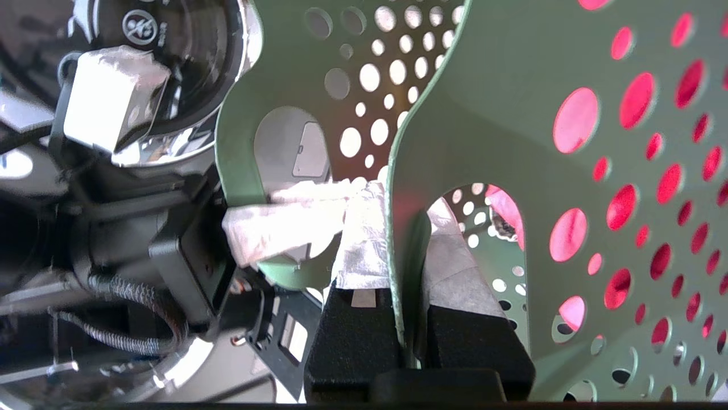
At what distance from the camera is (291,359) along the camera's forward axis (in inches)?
21.76

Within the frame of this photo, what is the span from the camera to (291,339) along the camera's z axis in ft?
1.88
